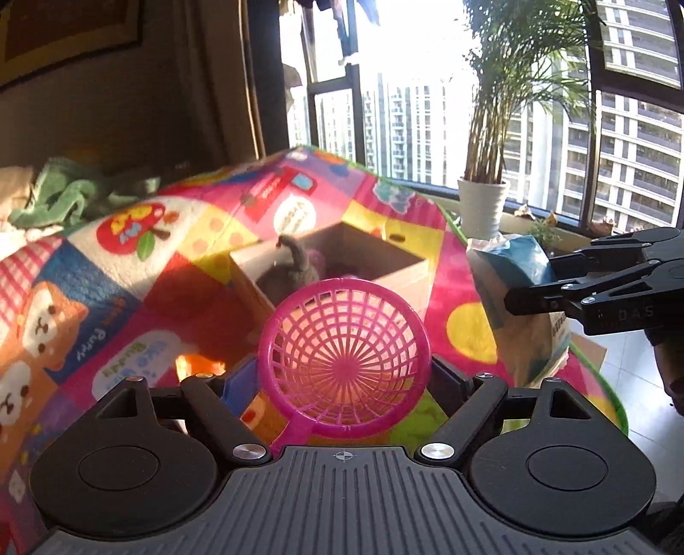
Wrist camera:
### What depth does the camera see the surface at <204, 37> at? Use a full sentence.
The surface at <204, 37> lies at roughly 65.5 cm from the camera.

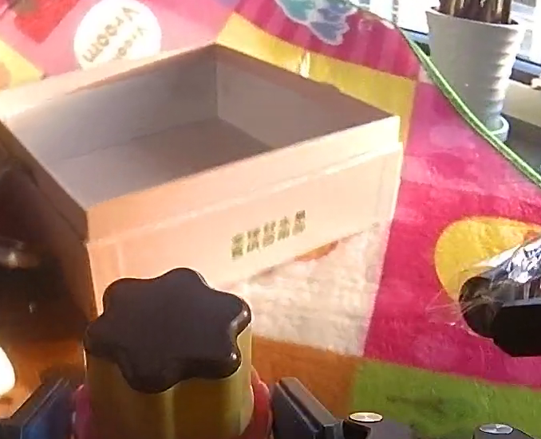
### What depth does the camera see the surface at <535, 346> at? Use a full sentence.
The surface at <535, 346> lies at roughly 19.9 cm from the camera.

